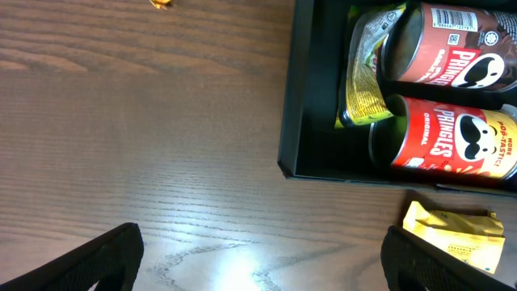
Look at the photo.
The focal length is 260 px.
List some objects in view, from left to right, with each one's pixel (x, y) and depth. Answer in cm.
1. black box: [310, 148]; 27.6 cm
2. yellow snack packet: [363, 103]; 23.2 cm
3. red Pringles can: [423, 135]; 20.8 cm
4. brown Pringles can: [442, 45]; 20.6 cm
5. yellow snack packet: [477, 241]; 25.5 cm

